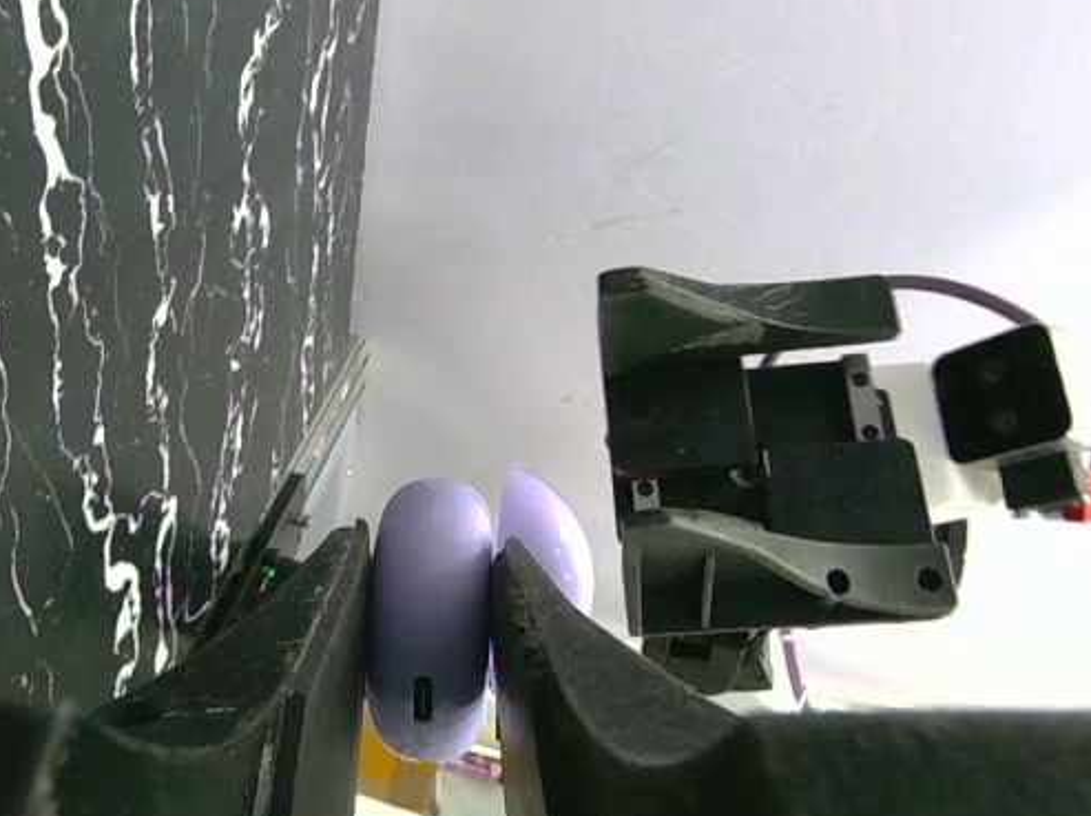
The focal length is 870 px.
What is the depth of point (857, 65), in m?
0.572
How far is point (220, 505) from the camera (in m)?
0.452
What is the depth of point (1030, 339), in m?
0.284
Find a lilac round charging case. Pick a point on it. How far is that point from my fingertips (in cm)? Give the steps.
Where the fingertips would meet: at (427, 541), depth ≈ 14.9 cm
Lilac round charging case: at (432, 618), depth ≈ 13.2 cm
Forward = object depth − fingertip depth = 13.2 − 14.9 = -1.7 cm
Right of the fingertips ≈ 0.1 cm
Down from the fingertips ≈ 1.0 cm
Total distance = √(forward² + right² + down²) = √((-1.7)² + 0.1² + 1.0²) = 2.0 cm
